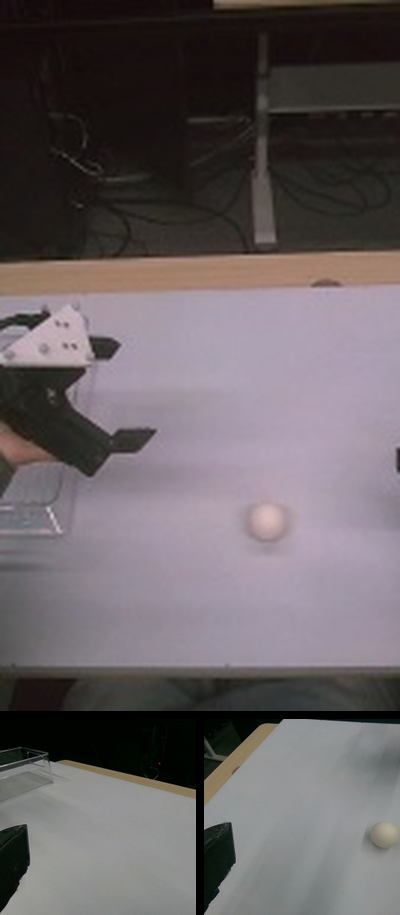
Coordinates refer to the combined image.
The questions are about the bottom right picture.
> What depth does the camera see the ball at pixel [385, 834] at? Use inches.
It's about 10.0 inches away.
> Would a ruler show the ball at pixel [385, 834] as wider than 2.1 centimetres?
yes
